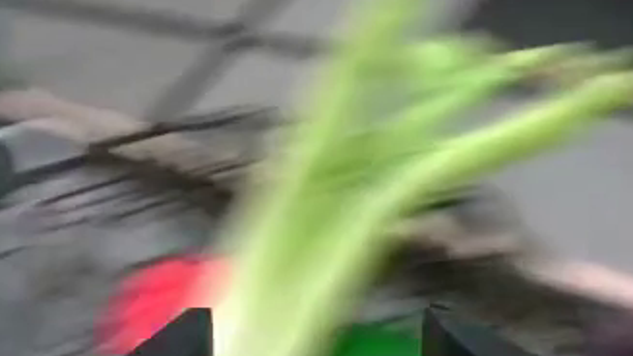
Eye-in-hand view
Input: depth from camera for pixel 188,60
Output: It's 200.0 cm away.
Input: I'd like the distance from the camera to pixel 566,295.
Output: Its depth is about 32.0 cm.
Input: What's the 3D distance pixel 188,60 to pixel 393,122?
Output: Around 182.1 cm.
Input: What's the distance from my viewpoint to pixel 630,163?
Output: Close to 143.2 cm.
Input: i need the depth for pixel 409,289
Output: The camera is 33.8 cm from pixel 409,289.
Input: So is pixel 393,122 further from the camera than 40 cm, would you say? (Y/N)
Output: N
